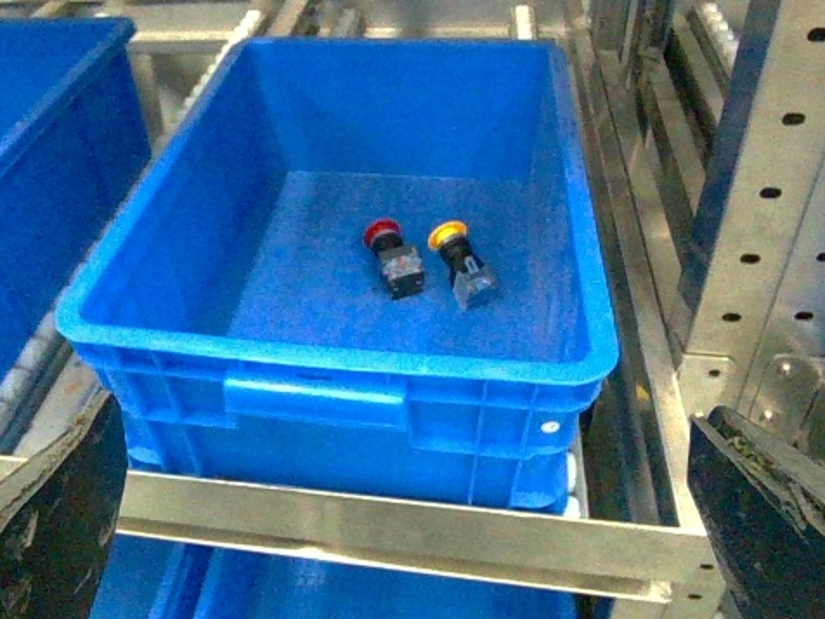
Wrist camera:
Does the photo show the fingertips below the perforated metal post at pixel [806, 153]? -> Yes.
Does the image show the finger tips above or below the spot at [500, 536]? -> Above.
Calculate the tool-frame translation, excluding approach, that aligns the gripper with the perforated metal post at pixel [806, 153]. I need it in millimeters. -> 234 mm right, 56 mm down.
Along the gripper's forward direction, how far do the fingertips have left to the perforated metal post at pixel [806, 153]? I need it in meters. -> ~0.271 m.
